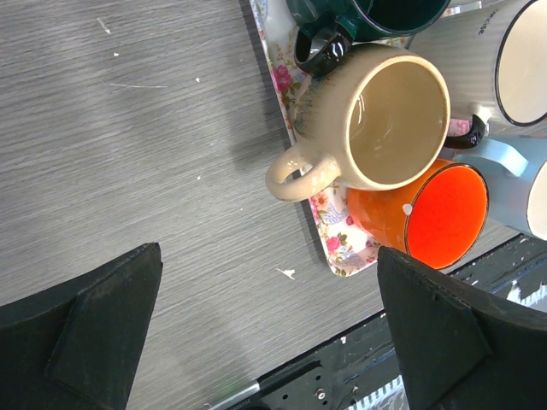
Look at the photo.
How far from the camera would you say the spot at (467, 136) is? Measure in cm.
26.7 cm
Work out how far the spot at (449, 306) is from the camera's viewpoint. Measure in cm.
8.7 cm
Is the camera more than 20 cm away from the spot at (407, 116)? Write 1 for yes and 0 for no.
1
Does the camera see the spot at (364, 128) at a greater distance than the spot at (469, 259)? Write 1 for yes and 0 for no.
0
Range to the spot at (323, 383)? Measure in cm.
40.0 cm
